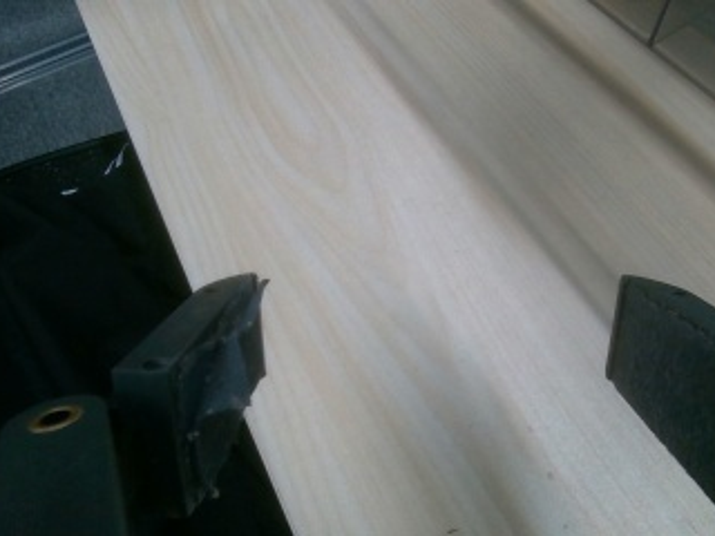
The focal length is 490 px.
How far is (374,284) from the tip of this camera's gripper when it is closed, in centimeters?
5.3

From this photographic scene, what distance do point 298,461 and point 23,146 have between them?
1.12m

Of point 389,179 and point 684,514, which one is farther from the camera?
point 389,179

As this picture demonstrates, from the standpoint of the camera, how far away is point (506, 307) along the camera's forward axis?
0.16 metres

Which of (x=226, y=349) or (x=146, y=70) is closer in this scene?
(x=226, y=349)

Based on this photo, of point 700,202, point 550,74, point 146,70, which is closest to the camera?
point 700,202

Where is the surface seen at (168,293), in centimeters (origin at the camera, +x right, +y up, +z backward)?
(-10.7, -1.5, -28.3)

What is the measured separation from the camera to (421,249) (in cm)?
16.7

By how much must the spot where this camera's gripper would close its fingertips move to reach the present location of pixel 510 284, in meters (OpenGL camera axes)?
(0.035, 0.001, -0.047)

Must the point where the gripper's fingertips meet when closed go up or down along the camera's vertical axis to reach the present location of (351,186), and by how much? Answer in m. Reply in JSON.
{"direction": "up", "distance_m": 0.037}

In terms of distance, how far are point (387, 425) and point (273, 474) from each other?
3.6 centimetres

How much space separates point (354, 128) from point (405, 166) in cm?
2.8

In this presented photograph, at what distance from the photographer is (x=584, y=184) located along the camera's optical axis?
172mm

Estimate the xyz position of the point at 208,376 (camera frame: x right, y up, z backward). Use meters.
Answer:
(-0.022, -0.016, -0.075)

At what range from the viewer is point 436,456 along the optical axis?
0.14 meters

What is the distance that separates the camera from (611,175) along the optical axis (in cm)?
17.3

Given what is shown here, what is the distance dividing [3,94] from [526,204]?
1252 millimetres

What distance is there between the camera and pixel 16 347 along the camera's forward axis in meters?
0.23

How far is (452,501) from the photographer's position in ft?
0.44

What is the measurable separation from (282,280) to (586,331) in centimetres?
10.1

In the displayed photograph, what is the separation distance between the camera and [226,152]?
19.4 centimetres

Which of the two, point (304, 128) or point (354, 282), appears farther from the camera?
point (304, 128)

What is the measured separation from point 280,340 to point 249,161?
0.244 ft

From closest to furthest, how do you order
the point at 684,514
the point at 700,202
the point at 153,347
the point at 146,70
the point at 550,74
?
the point at 153,347 → the point at 684,514 → the point at 700,202 → the point at 550,74 → the point at 146,70

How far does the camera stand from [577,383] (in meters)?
0.14

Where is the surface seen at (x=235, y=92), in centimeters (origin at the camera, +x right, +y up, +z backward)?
(-5.1, 7.4, -20.9)

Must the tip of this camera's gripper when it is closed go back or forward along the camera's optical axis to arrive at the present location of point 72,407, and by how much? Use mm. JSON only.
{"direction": "back", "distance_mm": 45}
